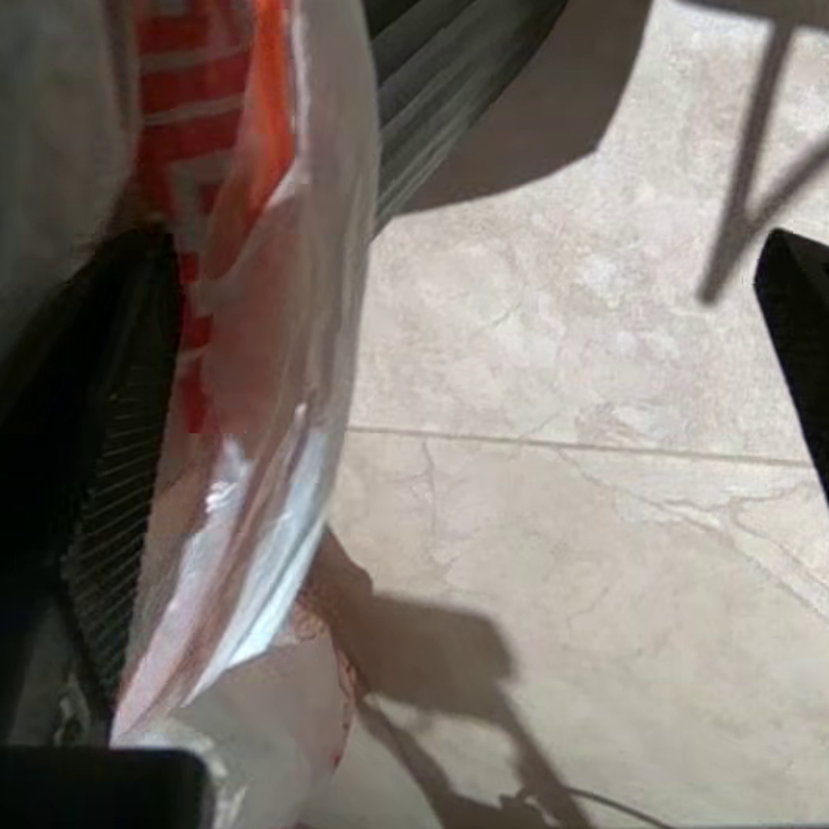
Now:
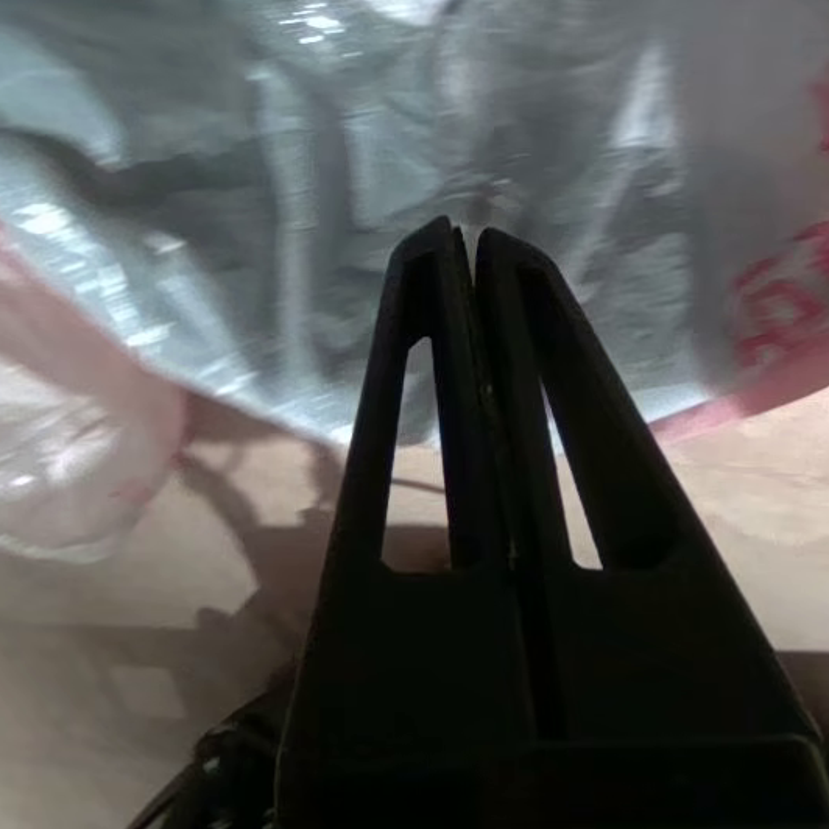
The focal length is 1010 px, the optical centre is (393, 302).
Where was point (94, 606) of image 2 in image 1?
hidden
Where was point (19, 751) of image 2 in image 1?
out of view
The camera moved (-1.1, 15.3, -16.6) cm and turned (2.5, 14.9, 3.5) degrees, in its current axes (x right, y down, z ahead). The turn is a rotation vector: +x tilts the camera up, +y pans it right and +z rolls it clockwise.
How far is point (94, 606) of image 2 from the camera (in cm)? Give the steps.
In image 1: hidden, so can't triangulate
Estimated depth ~ 82.8 cm
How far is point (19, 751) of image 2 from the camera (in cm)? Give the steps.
In image 1: out of view, so can't triangulate
Estimated depth ~ 99.3 cm
